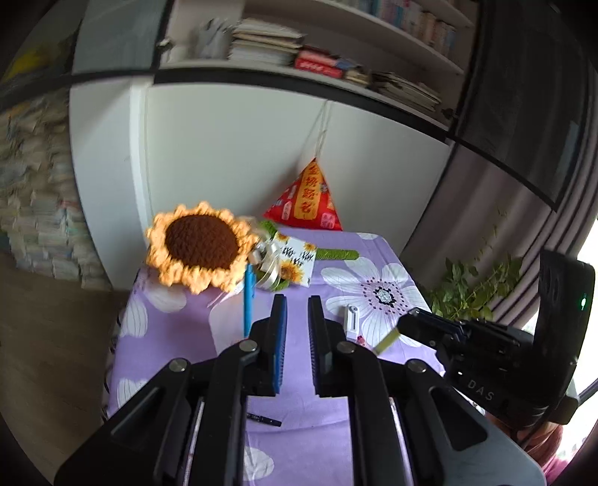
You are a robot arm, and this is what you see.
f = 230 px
need distance the point at column 233, row 163 to the black marker at column 264, row 419
Measure in millimeters. A rough figure will do. Leave out the unit.
611
depth of the point at column 456, row 382
Measure in millimeters. A rough figure will do. Leave out the unit.
92
At what distance from the camera does the point at column 233, row 163 appear (millimeters)? A rough figure will do. Leave out the unit.
610
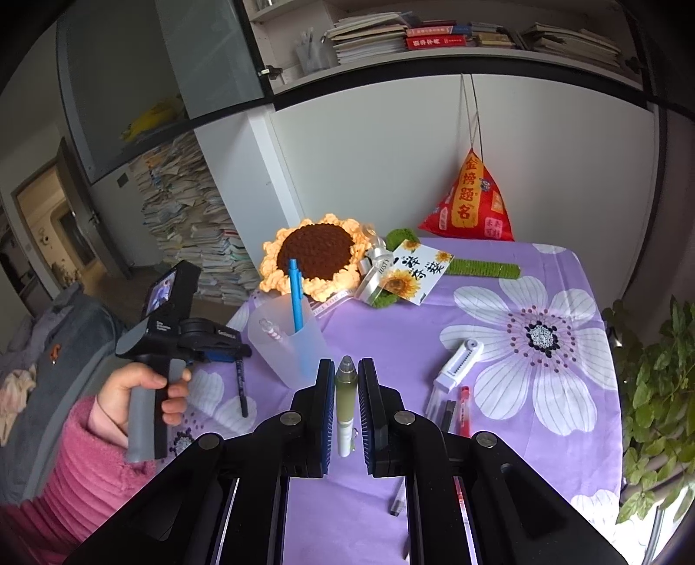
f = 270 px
need distance the point at column 238, row 394 to the blue pen at column 295, row 299
Measure in millimeters. A rough figure will do. Leave out the unit.
157
depth of the orange-and-brown sunflower at column 316, row 257
Measure in millimeters. A rough figure will do. Leave out the unit.
405
At what distance from the camera does the point at column 144, row 309 appear (millimeters)? A rough figure will do. Leave out the unit.
245
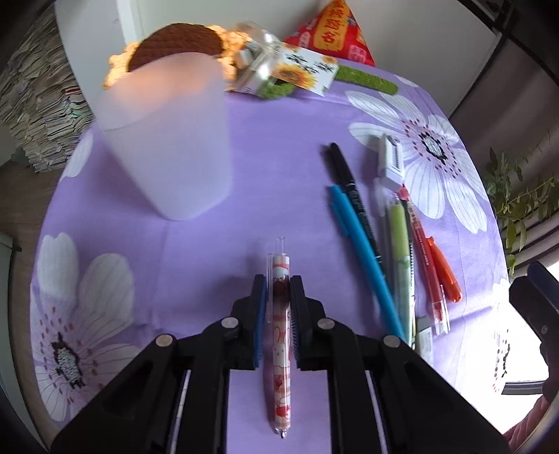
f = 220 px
need distance the black pen at column 344, row 168 to the blue pen at column 363, row 258
Measure in millimeters. A rough figure will do. Leave out the unit.
79
depth of the pink cartoon-print pen at column 280, row 349
Measure in millimeters. A rough figure will do. Leave out the unit.
111
At what distance from the camera does the green pen at column 402, row 238 appear (millimeters)? A rough figure will do. Leave out the unit.
146
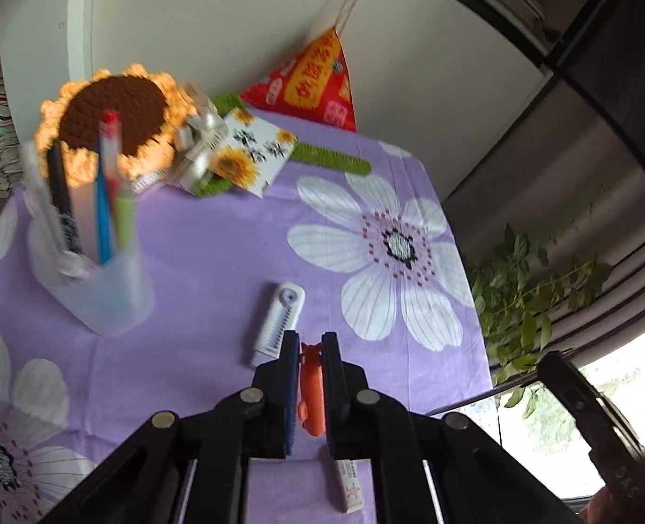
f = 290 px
need distance the purple flowered tablecloth at column 200, row 253 to the white eraser at column 350, row 483
Measure in millimeters. A rough figure will do. Leave out the unit.
230
depth of the frosted pen cup at column 96, row 284
Measure in millimeters. A rough figure will do. Leave out the unit.
117
At what distance from the camera does the point at column 316, row 422 appear (millimeters)? A rough figure will do. Leave out the unit.
120
